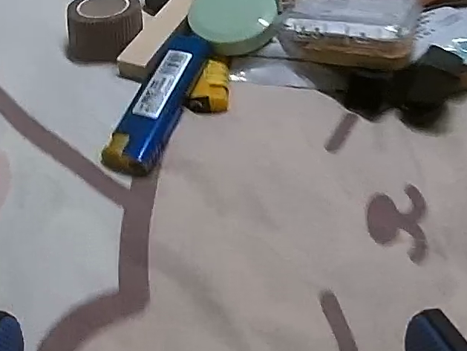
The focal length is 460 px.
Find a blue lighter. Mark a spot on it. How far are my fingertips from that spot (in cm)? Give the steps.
Where the fingertips would meet: at (210, 304), depth ≈ 13.1 cm
Blue lighter: at (142, 131), depth ≈ 19.9 cm
Forward = object depth - fingertip depth = 19.9 - 13.1 = 6.8 cm
Right of the fingertips ≈ -3.0 cm
Down from the fingertips ≈ -5.8 cm
Distance = √(forward² + right² + down²) = √(6.8² + (-3.0)² + (-5.8)²) = 9.4 cm
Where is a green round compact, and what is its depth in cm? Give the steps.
Pixel: (234, 14)
Opposite edges: (187, 17), (278, 17)
Size in the image = 278 - 187 = 91 px
Real size ≈ 5.0 cm
Depth = focal length × real size / size in the image = 460 × 5.0 / 91 = 25.3 cm
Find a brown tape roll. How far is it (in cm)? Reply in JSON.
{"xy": [102, 21], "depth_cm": 22.1}
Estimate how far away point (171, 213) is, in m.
0.185
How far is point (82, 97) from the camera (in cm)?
22.0
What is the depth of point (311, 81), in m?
0.238
